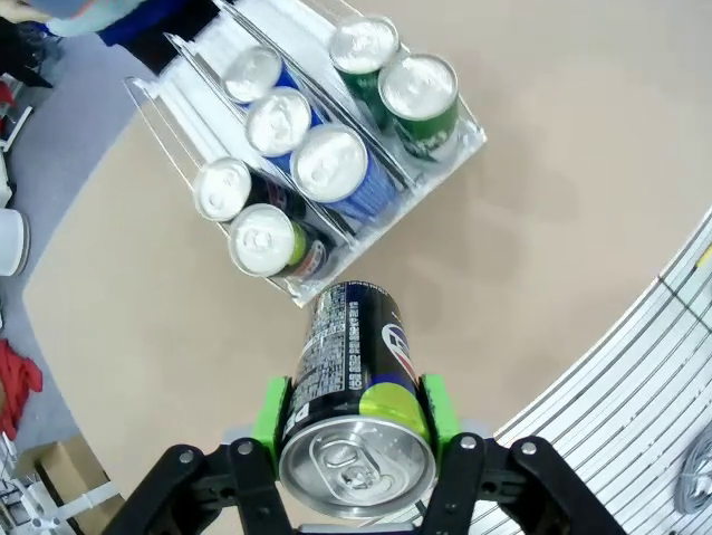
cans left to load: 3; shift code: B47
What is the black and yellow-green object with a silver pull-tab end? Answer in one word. Can
Seen from the camera, which is farther off, the dispenser at pixel 205,94 or the black Pepsi can at pixel 358,345? The dispenser
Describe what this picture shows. A gripper holds a dark drink can over a tan tabletop, near a clear rack holding rows of other cans.
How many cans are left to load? There are 3 cans left to load.
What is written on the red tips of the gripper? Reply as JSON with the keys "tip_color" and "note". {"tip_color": "green", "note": "The gripper tips are green, not red, and no writing can be seen on them."}
